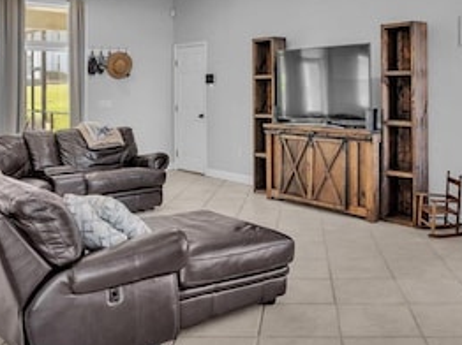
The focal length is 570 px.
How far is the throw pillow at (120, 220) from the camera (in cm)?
303.3
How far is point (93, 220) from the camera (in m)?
2.850
